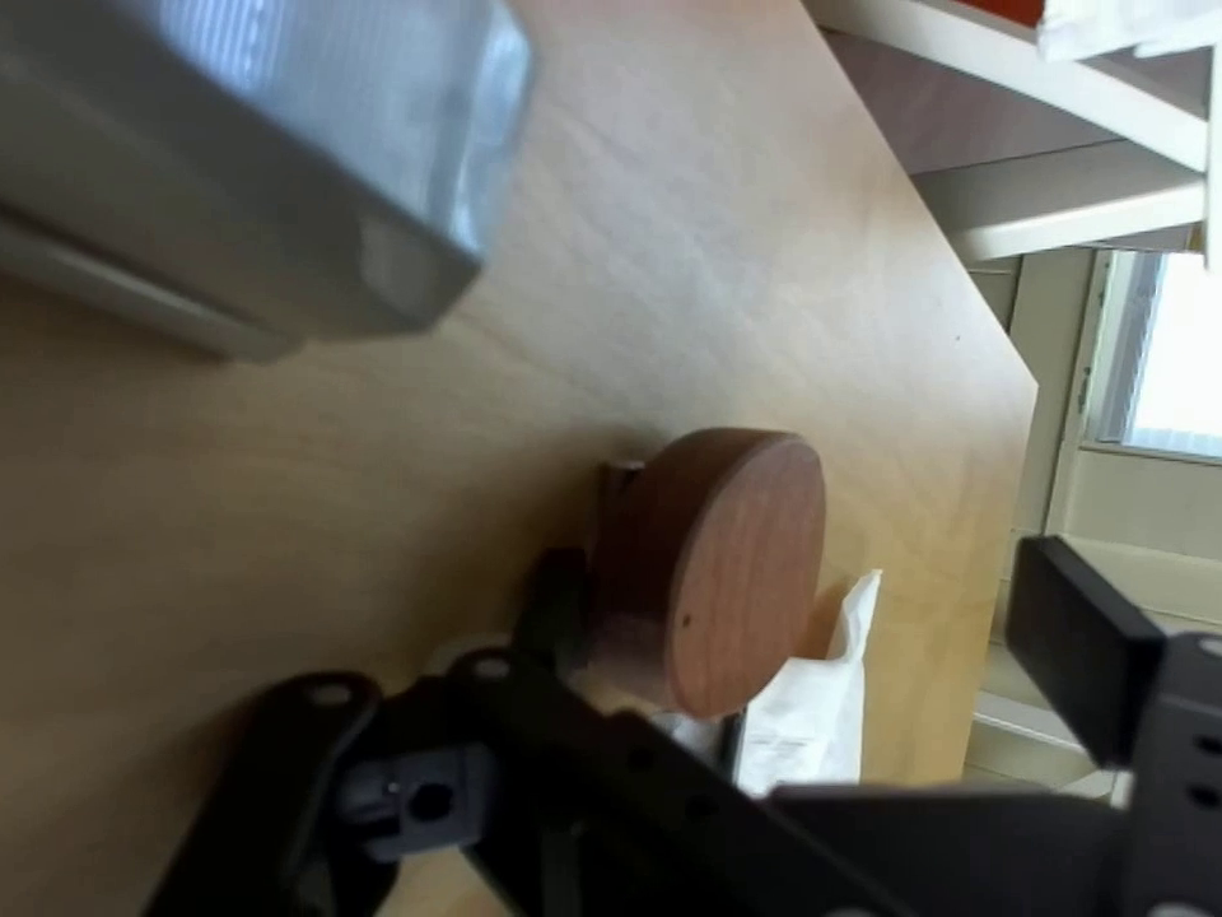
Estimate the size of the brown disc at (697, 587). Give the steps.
Real span ≈ 5.0 cm
Opposite edges: (677, 710), (724, 428)
Span in pixels = √((724 - 677)² + (710 - 428)²) = 286 px
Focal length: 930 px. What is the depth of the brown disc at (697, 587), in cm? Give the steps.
Distance from the camera = focal length × real span / span in pixels = 930 × 5.0 / 286 = 16.3 cm
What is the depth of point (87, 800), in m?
0.099
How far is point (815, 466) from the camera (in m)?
0.180
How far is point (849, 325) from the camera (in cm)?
27.1
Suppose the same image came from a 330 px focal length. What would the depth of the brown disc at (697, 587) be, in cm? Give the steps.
Distance from the camera = focal length × real span / span in pixels = 330 × 5.0 / 286 = 5.8 cm
